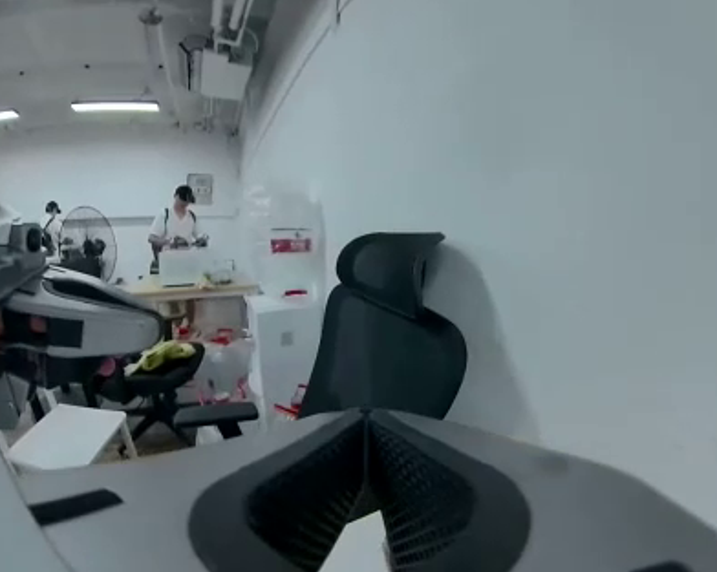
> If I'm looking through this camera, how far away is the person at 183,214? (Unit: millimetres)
2646
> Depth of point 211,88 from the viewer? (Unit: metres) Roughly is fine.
2.63
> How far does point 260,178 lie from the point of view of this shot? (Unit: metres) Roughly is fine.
2.64
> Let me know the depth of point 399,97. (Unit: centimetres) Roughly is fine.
66
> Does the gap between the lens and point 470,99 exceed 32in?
no
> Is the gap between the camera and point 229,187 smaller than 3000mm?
no
